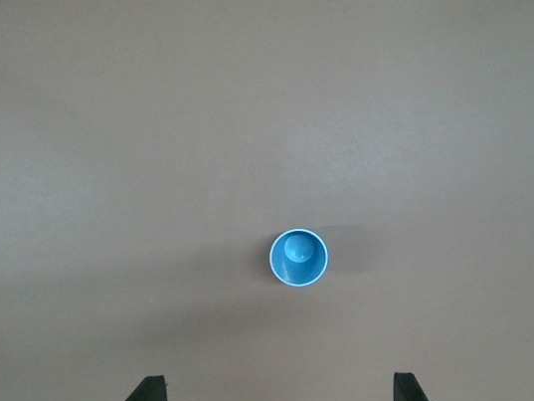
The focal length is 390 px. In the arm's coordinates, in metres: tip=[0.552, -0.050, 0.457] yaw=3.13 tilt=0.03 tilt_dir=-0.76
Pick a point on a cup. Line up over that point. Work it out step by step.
Cup: at (297, 253)
Where the gripper would land: (302, 250)
Gap right in the picture ≈ -0.006 m
Gap up in the picture ≈ -0.004 m
Picture right, in the arm's axes = (cos(yaw), sin(yaw)) = (cos(3.13), sin(3.13)) = (-1.000, 0.012)
Picture up, in the arm's axes = (-sin(yaw), cos(yaw)) = (-0.012, -1.000)
Move = gap right × picture right + gap up × picture up = -0.006 × (-1.000, 0.012) + (-0.004) × (-0.012, -1.000) = (0.006, 0.004) m
New position = tip + move = (0.552, -0.050) + (0.006, 0.004) = (0.558, -0.046) m
Length of the move = √(0.006² + 0.004²) = 0.007 m
Lined up already (within 0.02 m)? 0.007 < 0.02, so yes
